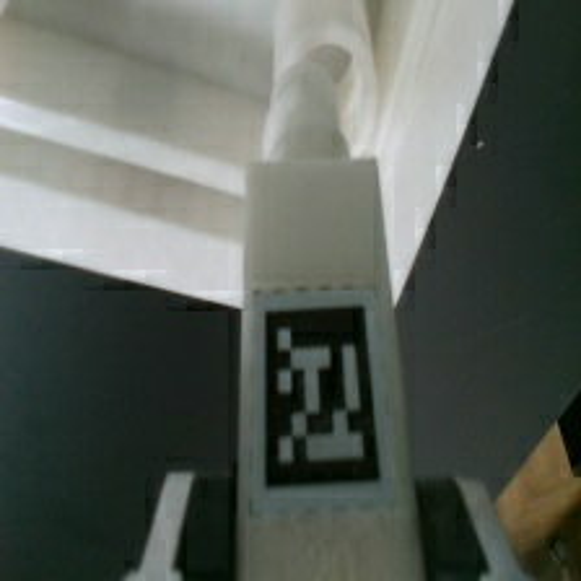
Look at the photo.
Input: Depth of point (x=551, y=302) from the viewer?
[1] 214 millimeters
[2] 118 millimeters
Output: 1
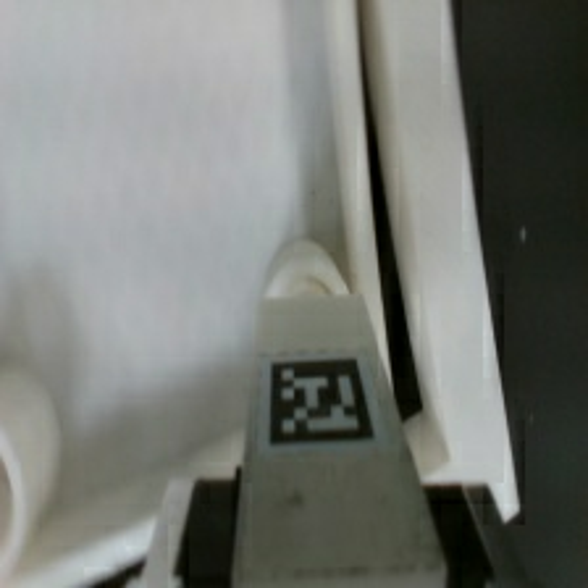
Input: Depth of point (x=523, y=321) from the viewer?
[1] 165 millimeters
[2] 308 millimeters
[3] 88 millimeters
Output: 1
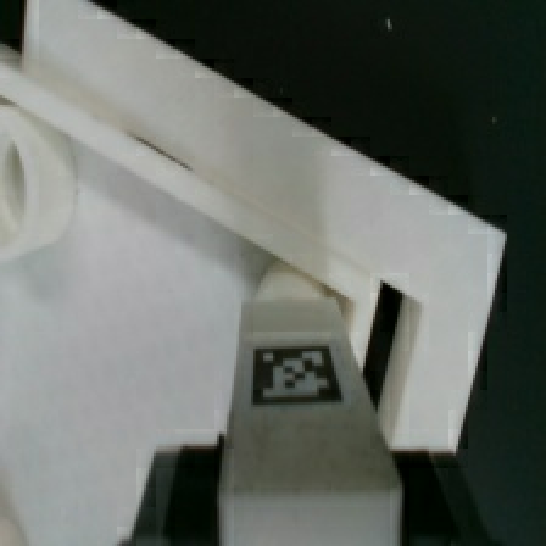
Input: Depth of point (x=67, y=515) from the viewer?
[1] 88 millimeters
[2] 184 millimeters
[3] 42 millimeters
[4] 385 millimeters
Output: 2
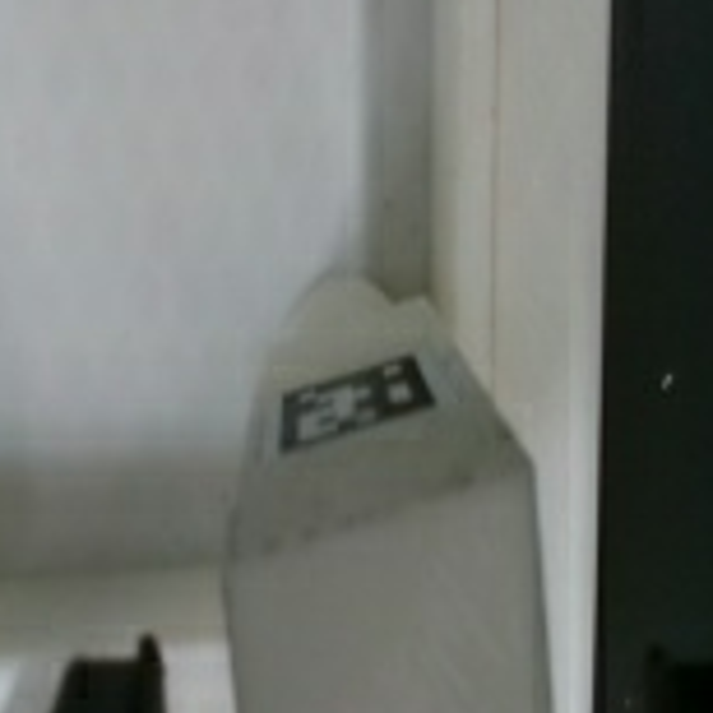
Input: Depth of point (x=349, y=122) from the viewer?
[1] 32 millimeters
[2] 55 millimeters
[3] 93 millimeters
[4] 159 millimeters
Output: 4
